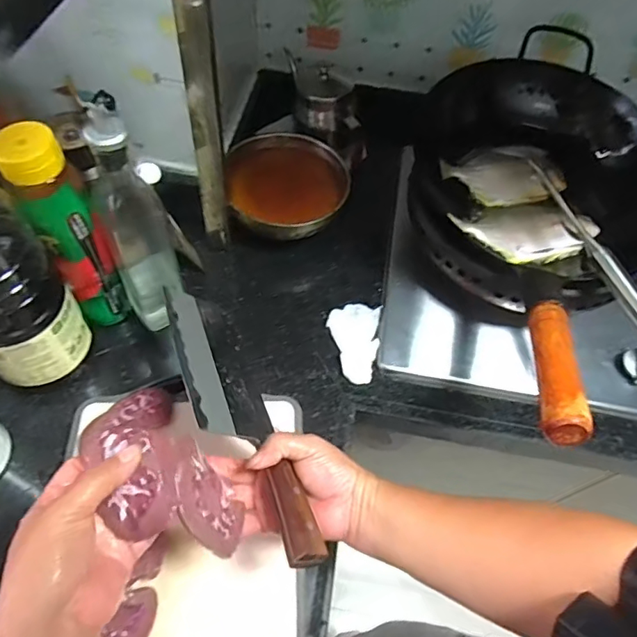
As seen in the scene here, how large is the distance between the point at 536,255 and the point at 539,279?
0.12m

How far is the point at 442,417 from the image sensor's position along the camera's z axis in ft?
1.96

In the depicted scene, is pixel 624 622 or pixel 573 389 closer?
pixel 624 622

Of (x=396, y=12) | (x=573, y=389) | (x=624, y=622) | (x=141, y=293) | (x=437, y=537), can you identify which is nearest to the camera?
(x=624, y=622)

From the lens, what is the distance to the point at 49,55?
23.71 inches

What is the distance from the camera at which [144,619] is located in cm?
44.8

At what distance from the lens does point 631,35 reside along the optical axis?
728 mm

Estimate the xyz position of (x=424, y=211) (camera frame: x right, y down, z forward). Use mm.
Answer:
(124, -125, 606)

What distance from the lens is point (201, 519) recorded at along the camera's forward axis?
36.2cm

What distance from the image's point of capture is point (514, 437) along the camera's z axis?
23.28 inches

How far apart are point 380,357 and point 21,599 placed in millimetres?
429

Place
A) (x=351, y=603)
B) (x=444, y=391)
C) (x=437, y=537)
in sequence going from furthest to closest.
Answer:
(x=351, y=603)
(x=444, y=391)
(x=437, y=537)

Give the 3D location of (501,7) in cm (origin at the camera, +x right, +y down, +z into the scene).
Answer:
(26.1, -44.2, 74.1)

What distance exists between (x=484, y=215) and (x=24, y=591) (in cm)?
60.0

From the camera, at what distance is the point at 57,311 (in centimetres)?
51.4

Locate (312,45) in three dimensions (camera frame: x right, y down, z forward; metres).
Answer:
(-0.009, -0.424, 0.809)

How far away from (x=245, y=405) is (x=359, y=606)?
894 millimetres

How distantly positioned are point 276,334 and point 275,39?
1.599ft

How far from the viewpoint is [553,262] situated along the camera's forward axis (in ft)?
2.08

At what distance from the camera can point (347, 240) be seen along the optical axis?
0.74 m

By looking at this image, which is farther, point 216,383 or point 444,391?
point 444,391

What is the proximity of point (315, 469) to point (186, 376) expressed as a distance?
13.1 centimetres
